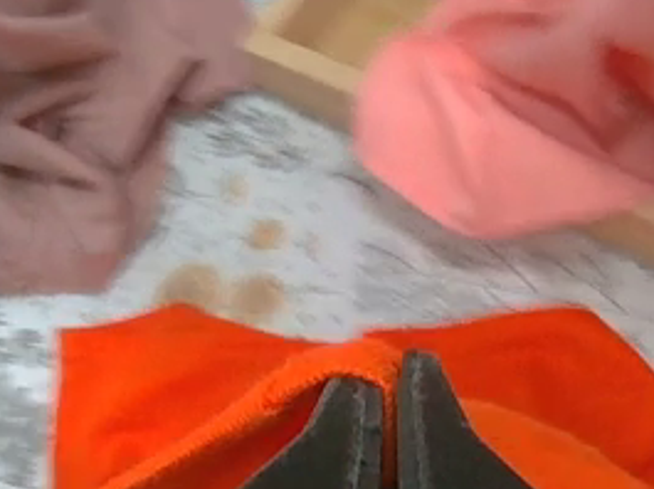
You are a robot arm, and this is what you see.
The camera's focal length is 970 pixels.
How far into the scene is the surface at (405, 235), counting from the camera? 52.7 centimetres
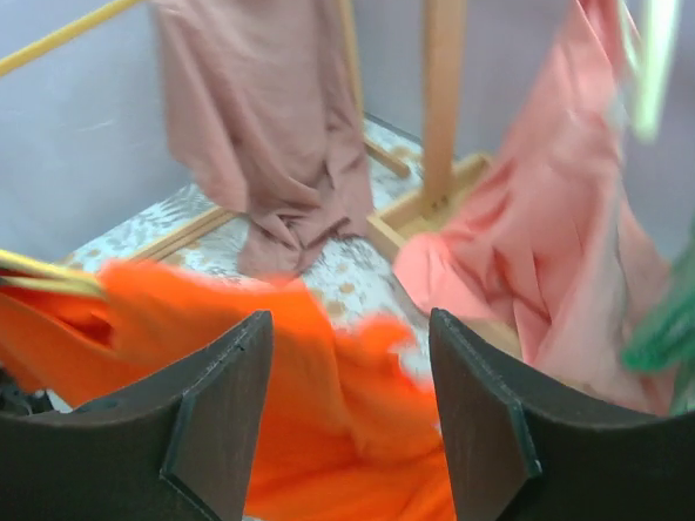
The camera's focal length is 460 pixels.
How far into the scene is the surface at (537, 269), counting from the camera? 43.5 centimetres
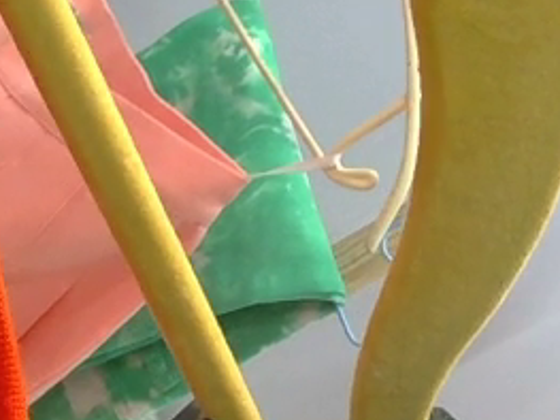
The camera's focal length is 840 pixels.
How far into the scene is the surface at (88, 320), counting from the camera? 50.9 centimetres
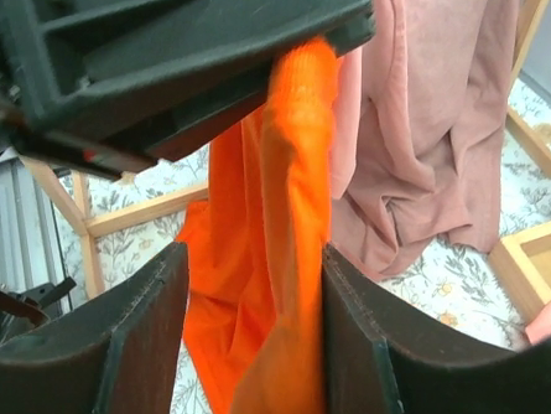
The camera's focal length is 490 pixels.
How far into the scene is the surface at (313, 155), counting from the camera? 12.3 centimetres
